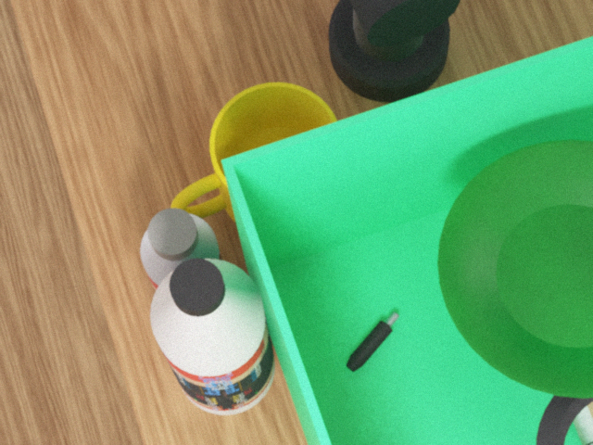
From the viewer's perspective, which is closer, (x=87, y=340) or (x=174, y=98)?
(x=174, y=98)

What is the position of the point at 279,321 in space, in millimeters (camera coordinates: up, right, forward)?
(-53, -9, 819)

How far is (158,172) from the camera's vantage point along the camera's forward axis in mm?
1082

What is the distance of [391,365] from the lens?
1031mm

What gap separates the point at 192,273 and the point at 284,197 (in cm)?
10.5

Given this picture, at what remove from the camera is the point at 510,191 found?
0.917 metres

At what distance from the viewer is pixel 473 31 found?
1107 millimetres

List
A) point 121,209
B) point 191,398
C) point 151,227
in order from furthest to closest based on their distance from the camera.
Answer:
point 121,209, point 191,398, point 151,227

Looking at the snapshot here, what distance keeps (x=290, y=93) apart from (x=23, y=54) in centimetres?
87.3

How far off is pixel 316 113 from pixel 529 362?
0.830 feet

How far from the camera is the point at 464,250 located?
2.957 feet

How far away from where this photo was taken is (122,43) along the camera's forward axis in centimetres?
111.4

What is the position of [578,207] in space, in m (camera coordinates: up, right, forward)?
(0.009, 0.169, 0.920)

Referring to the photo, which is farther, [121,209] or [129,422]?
[129,422]

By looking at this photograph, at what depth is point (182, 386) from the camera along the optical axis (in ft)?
3.232

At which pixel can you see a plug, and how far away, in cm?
(372,343), 102.5 cm

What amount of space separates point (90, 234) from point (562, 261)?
0.343 metres

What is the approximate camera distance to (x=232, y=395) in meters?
0.971
